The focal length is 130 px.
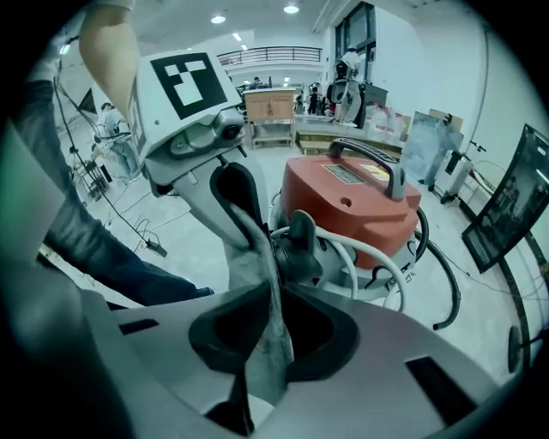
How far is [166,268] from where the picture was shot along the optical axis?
1.739 ft

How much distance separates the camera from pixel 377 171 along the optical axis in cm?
18.6

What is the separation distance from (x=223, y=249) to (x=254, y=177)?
1.823ft

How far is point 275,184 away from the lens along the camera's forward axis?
1029 mm

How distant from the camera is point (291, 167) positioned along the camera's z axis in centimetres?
17.4

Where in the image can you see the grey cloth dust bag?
[276,331]

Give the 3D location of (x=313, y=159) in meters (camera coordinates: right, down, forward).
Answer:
(0.060, -0.103, 0.198)

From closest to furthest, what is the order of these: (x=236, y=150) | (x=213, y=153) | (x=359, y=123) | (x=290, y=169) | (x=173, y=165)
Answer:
1. (x=173, y=165)
2. (x=213, y=153)
3. (x=236, y=150)
4. (x=290, y=169)
5. (x=359, y=123)

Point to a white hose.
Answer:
(377,256)

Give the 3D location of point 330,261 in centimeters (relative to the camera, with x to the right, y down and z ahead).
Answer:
(5.6, 4.3, 12.7)

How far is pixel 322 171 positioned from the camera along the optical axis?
16.5 cm

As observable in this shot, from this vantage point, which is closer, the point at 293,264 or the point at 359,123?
the point at 293,264

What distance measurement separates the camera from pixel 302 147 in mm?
1488

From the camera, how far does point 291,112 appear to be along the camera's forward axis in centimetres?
134.2

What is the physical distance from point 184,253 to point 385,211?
0.799 meters

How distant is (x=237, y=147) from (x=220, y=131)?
3.7 centimetres

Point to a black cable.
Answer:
(455,294)

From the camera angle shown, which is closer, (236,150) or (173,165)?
(173,165)

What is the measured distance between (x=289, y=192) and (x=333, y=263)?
4.30 inches

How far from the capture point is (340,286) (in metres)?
0.143

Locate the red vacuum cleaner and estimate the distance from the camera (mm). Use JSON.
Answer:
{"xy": [361, 206], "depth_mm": 118}
